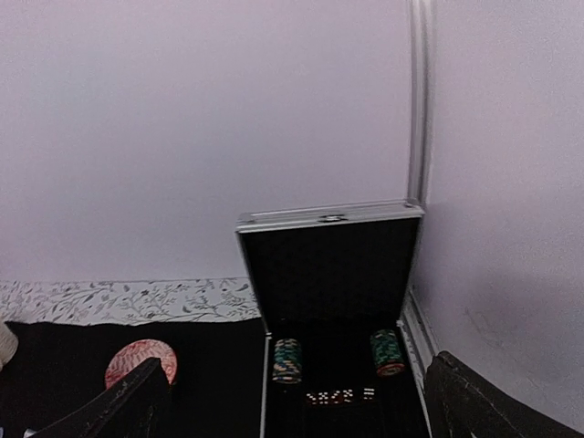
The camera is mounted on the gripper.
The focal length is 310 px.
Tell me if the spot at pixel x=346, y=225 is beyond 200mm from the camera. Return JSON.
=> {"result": true}
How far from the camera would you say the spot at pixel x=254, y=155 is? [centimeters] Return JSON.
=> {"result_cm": 49.7}
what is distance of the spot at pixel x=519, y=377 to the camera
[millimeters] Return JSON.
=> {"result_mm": 243}
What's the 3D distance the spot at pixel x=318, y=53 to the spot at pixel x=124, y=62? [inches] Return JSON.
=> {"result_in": 12.2}
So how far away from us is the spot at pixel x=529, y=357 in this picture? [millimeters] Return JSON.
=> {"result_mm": 232}
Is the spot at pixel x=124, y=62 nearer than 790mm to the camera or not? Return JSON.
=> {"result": true}
